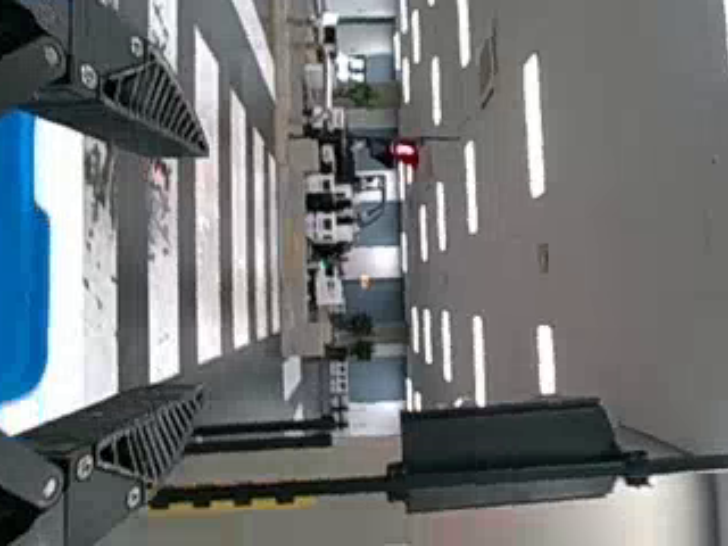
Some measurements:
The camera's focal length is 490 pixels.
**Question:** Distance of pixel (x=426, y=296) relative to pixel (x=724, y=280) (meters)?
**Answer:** About 7.48 m

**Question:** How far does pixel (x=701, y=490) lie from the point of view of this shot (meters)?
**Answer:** About 2.17 m

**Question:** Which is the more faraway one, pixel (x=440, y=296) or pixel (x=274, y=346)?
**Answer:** Pixel (x=440, y=296)

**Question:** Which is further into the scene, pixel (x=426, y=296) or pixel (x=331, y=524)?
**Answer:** Pixel (x=426, y=296)

